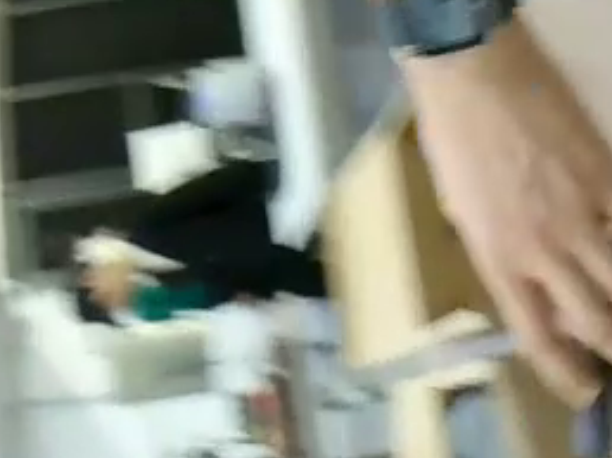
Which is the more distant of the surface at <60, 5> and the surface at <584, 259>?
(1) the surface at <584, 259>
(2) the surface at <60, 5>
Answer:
(2) the surface at <60, 5>
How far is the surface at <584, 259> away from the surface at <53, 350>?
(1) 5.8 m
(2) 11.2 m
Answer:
(1) 5.8 m
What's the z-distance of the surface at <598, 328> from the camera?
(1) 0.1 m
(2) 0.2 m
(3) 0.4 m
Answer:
(3) 0.4 m
